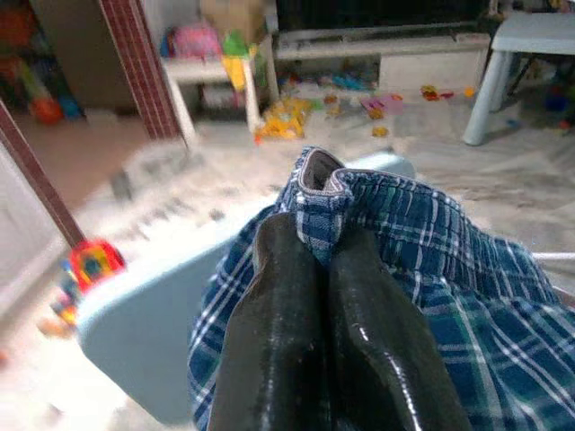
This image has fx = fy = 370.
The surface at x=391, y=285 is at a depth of 6.6 cm.
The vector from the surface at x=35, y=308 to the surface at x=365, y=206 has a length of 126.2 cm.
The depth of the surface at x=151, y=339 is 30.8 cm.
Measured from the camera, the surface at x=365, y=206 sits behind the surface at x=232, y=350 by 5.7 cm.
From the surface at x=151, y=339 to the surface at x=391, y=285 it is 29.3 cm.
